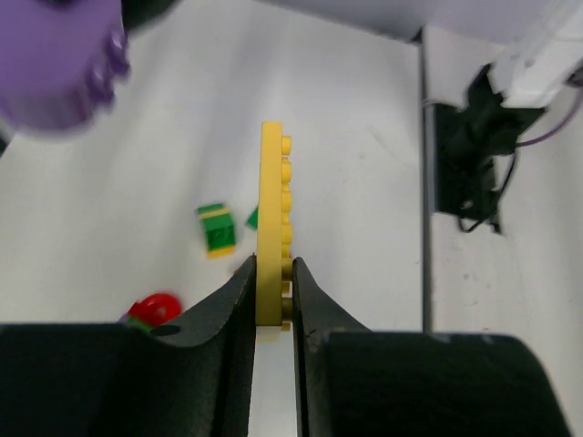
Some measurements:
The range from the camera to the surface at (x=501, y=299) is forty-seven centimetres.
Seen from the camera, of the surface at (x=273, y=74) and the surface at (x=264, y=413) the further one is the surface at (x=273, y=74).
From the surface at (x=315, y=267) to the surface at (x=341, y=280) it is three centimetres.
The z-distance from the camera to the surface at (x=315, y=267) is forty-three centimetres.
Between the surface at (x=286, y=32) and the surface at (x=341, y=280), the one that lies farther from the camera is the surface at (x=286, y=32).
